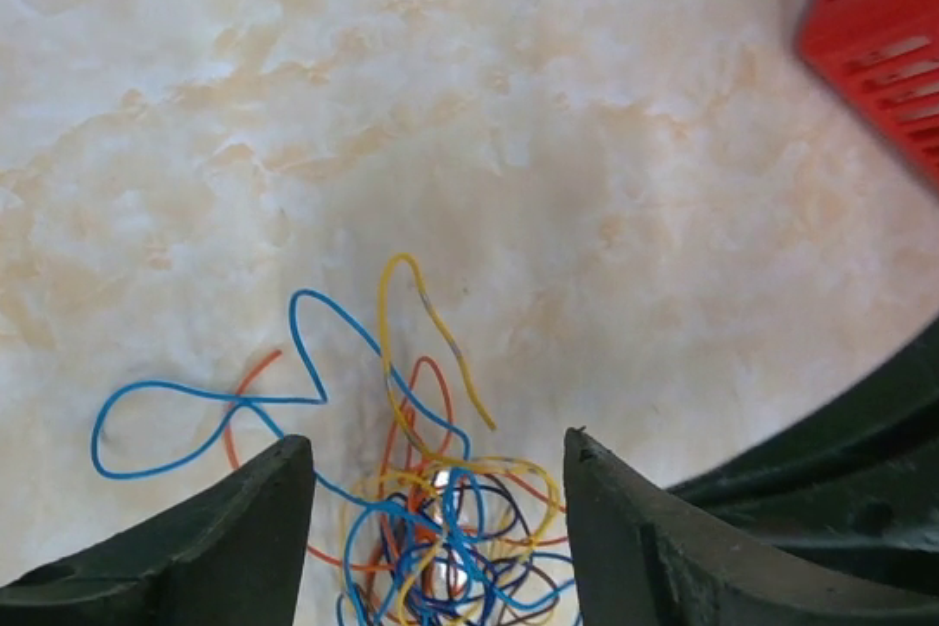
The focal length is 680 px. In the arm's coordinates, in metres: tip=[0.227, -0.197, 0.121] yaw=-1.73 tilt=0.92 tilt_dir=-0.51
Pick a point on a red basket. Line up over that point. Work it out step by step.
Red basket: at (889, 26)
Where the gripper would land: (318, 410)
Error right in the picture ≈ 0.230 m
Error up in the picture ≈ 0.156 m
Picture right, in the arm's axes = (cos(yaw), sin(yaw)) = (cos(-1.73), sin(-1.73)) = (-0.159, -0.987)
Picture up, in the arm's axes = (-sin(yaw), cos(yaw)) = (0.987, -0.159)
Move = error right × picture right + error up × picture up = 0.230 × (-0.159, -0.987) + 0.156 × (0.987, -0.159) = (0.117, -0.252) m
New position = tip + move = (0.227, -0.197) + (0.117, -0.252) = (0.344, -0.449) m
Length of the move = √(0.117² + (-0.252)²) = 0.278 m
Lined up before moving (within 0.02 m)? 0.278 ≥ 0.02, so no
